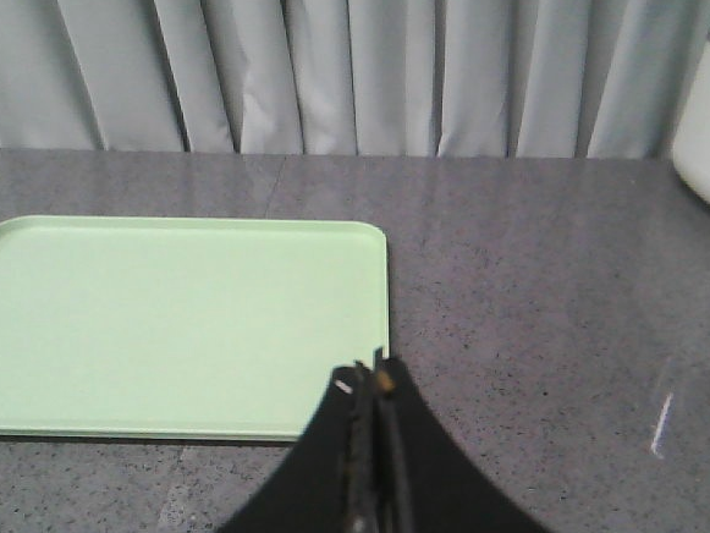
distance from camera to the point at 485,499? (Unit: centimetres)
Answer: About 7.1 cm.
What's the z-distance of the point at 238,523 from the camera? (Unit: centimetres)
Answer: About 6.8 cm.
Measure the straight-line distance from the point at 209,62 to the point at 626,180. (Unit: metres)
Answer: About 0.516 m.
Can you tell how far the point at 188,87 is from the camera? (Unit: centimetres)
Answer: About 73.1 cm.
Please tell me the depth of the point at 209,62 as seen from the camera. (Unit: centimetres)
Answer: About 72.2 cm.
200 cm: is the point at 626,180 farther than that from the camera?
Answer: Nope.
